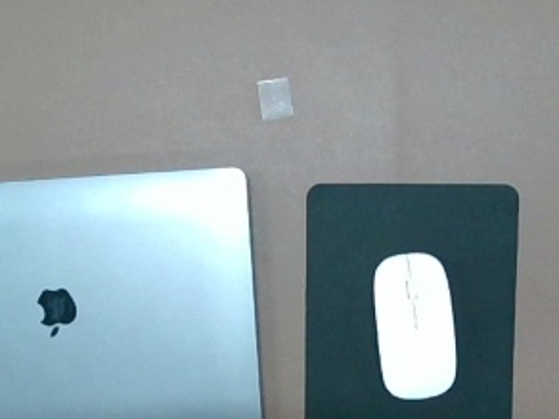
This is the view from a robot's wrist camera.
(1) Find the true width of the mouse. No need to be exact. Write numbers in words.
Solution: Six centimetres.
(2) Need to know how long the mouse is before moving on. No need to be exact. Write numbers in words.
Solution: Eleven centimetres.
